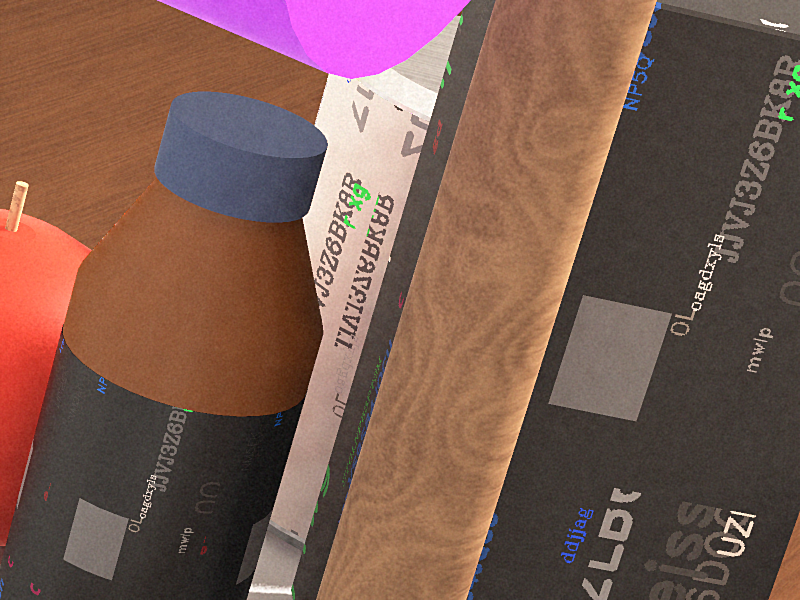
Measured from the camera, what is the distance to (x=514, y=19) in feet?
1.758

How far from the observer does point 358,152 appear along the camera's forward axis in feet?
2.351

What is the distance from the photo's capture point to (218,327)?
61.9 centimetres

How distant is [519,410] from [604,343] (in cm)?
4.9

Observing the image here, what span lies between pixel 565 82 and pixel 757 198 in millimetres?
76

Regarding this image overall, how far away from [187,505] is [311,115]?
9.674 ft

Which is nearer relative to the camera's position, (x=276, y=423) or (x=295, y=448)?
(x=276, y=423)

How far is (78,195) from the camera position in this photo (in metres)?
3.175

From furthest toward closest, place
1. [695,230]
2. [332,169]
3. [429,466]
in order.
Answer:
[332,169] > [695,230] > [429,466]

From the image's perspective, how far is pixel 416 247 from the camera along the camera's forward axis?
675 mm

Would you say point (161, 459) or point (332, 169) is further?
point (332, 169)

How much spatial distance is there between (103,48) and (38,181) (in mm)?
434

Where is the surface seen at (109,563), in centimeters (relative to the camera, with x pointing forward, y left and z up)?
(63.4, 5.4, -4.9)

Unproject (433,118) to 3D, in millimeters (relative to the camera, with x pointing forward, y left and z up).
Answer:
(683, -7, 37)

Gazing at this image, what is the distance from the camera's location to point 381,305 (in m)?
0.695

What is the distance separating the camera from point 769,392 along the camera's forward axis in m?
0.616

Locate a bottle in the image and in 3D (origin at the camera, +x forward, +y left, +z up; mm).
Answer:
(178, 371), at (620, 41, -13)

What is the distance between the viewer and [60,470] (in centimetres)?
63.6
